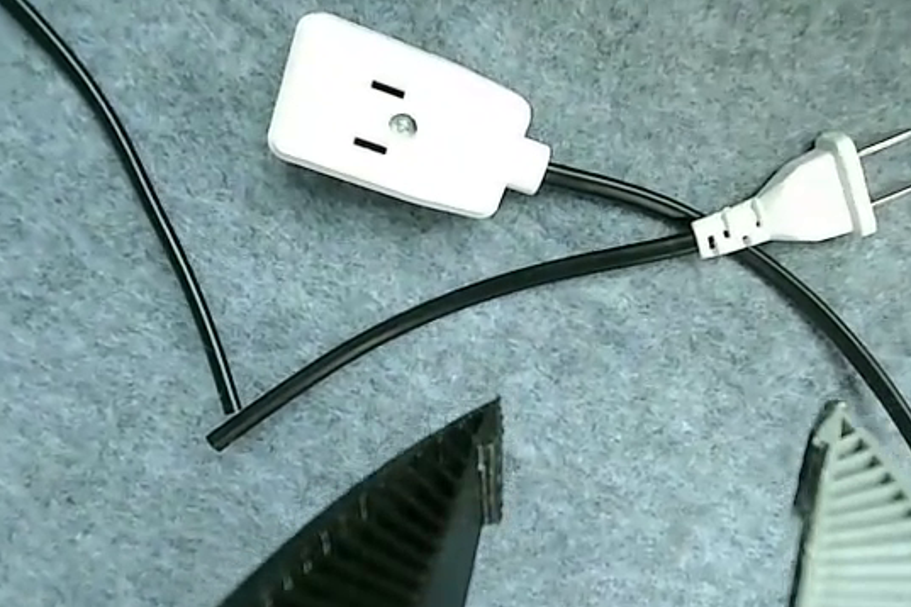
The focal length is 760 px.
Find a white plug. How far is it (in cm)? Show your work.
Position in the image: (810, 197)
Edges: (800, 156), (812, 241)
Span in pixels = sqrt((812 - 800)^2 + (241 - 156)^2) = 86 px
Actual span: about 1.9 cm
Distance = focal length * actual span / span in pixels = 760 * 1.9 / 86 = 16.8 cm
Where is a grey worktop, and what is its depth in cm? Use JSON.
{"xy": [674, 12], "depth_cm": 16.6}
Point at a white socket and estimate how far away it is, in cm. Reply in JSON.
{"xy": [404, 116], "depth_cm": 15.3}
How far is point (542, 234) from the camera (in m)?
0.18
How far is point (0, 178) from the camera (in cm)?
17.7
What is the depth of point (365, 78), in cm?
14.8
